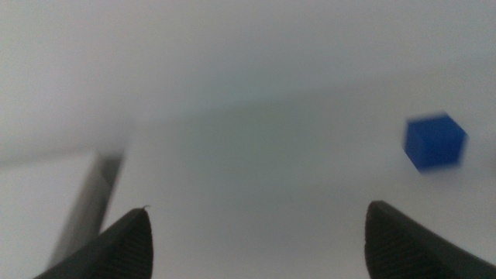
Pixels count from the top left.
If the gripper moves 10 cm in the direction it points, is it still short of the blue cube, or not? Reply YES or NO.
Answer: YES
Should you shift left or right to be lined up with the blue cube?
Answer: right
